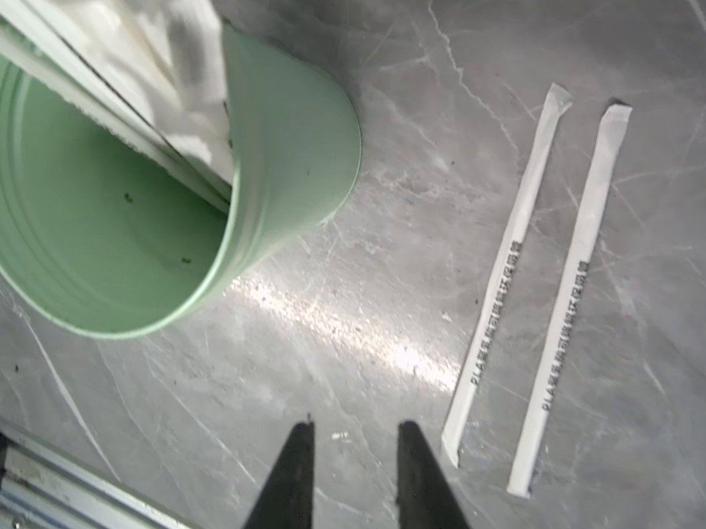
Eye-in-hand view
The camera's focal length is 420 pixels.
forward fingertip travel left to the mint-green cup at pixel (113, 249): 9 cm
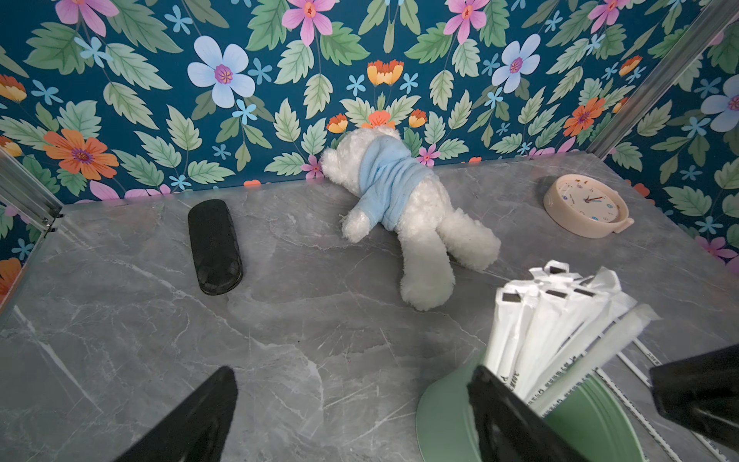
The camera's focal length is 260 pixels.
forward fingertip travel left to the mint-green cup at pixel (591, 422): 4 cm
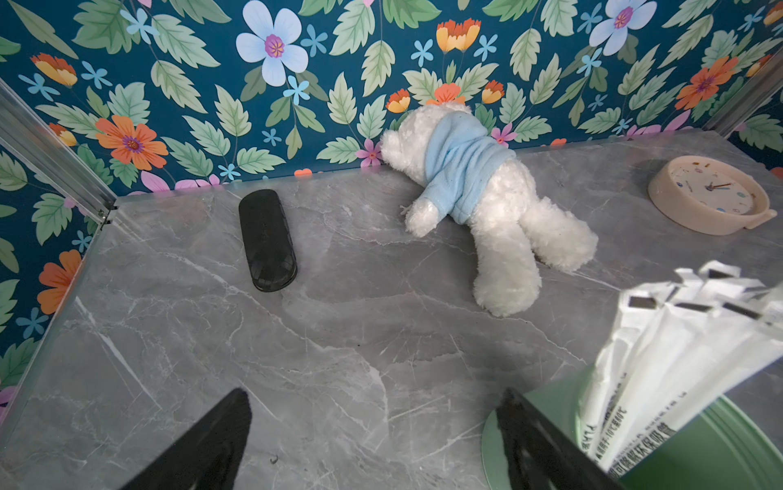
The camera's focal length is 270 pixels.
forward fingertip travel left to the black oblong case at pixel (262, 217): 30 cm
